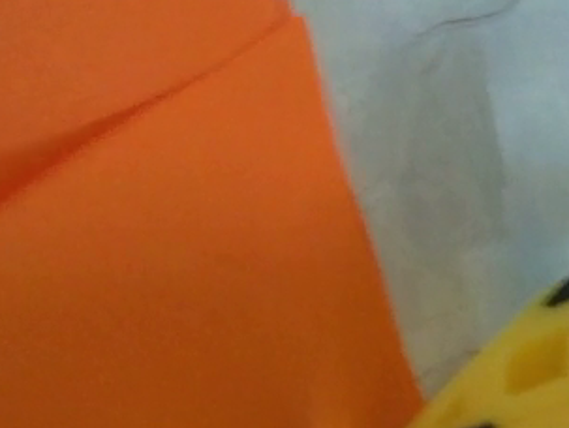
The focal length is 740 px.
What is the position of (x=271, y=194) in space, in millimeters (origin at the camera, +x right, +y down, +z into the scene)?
(-1, -2, 83)

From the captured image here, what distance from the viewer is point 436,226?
0.105m

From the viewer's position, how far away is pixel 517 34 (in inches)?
4.23

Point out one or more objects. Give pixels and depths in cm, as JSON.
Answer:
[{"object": "paper", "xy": [2, 246], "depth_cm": 6.6}]

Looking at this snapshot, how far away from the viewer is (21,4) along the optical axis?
0.065 m

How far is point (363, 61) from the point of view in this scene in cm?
9.1

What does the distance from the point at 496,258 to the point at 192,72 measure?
0.205 feet

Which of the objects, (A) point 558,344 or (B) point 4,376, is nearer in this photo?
(B) point 4,376

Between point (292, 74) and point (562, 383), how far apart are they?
0.166ft

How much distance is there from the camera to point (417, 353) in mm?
108

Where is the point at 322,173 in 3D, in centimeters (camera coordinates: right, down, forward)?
(0.5, -0.5, 8.8)

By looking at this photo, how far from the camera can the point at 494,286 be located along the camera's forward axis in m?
0.116

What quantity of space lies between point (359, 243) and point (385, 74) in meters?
0.022

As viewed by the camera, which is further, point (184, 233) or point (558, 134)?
point (558, 134)

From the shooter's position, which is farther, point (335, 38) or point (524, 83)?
point (524, 83)

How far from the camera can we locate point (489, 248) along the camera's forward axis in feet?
0.372

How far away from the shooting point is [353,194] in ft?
0.308
